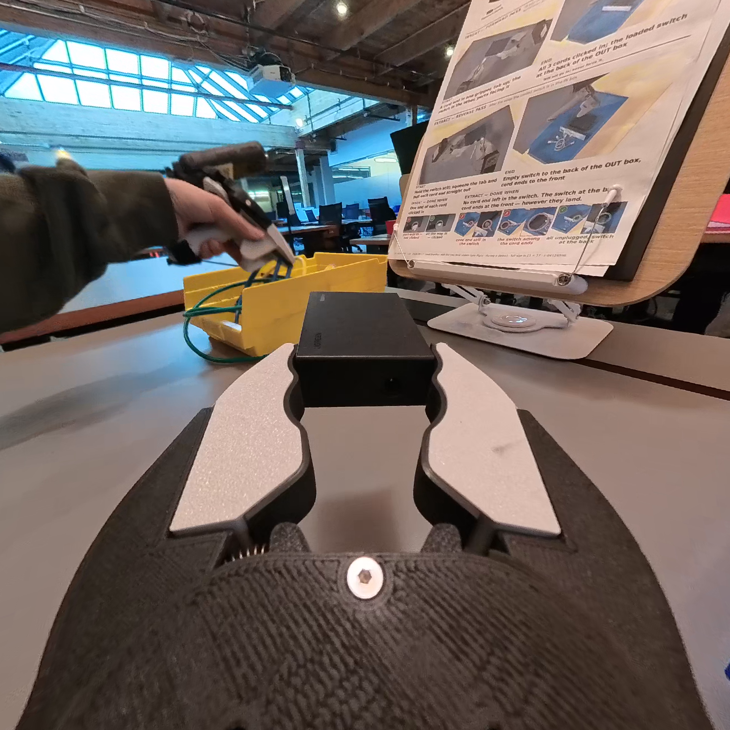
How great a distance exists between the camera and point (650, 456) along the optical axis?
8.80 inches

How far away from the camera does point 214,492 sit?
67mm

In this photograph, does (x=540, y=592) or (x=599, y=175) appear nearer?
(x=540, y=592)

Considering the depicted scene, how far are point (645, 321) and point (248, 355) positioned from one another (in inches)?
80.49

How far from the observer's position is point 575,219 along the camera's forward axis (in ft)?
0.983

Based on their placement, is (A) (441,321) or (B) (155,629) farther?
(A) (441,321)

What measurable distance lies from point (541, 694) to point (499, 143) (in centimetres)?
46.8

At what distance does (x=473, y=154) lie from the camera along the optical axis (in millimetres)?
389

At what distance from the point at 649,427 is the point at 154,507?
335 millimetres

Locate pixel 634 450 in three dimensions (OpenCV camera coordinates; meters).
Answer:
(0.202, 0.064, 0.229)

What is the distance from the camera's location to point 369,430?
274mm

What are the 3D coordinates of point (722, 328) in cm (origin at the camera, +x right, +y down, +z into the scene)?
(201.1, -20.6, 172.0)

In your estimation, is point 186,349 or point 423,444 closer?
point 423,444

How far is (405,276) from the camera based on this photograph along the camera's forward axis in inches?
17.65

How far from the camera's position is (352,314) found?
15.0 cm

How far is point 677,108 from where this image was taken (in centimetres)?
25.8

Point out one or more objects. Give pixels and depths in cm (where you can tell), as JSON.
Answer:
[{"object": "instruction sheet", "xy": [513, 158], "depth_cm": 35.0}, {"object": "yellow bin", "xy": [285, 308], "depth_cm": 41.8}, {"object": "green cord", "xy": [212, 358]}, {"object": "black switch", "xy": [361, 327], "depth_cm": 13.7}]

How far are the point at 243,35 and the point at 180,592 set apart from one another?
654.9cm
